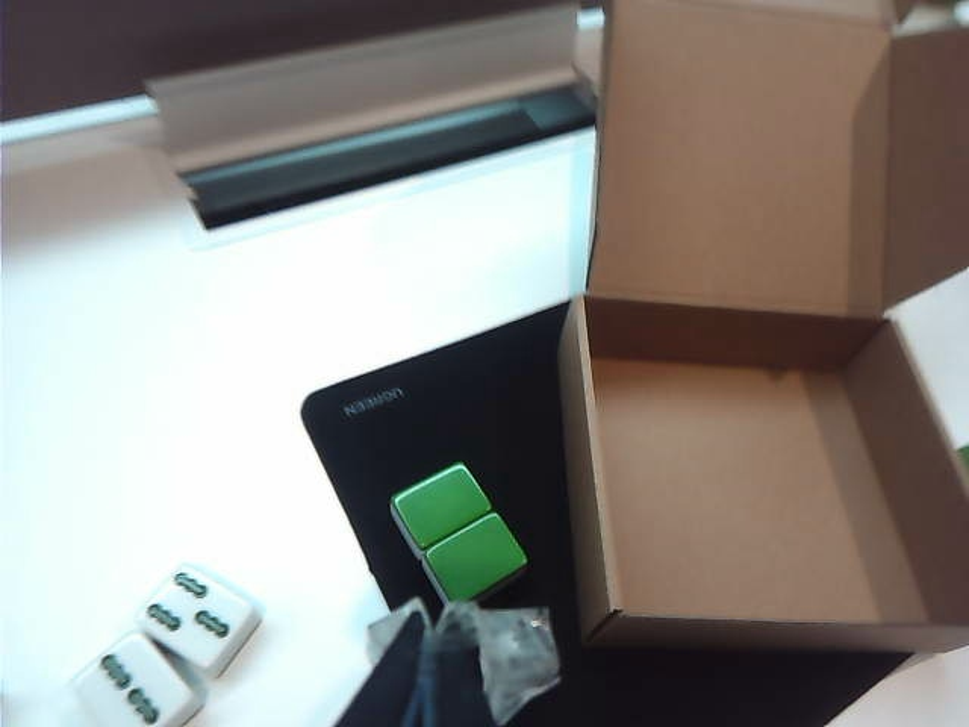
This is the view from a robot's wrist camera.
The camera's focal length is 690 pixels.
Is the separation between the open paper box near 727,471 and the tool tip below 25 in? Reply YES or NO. YES
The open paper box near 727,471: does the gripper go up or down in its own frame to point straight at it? down
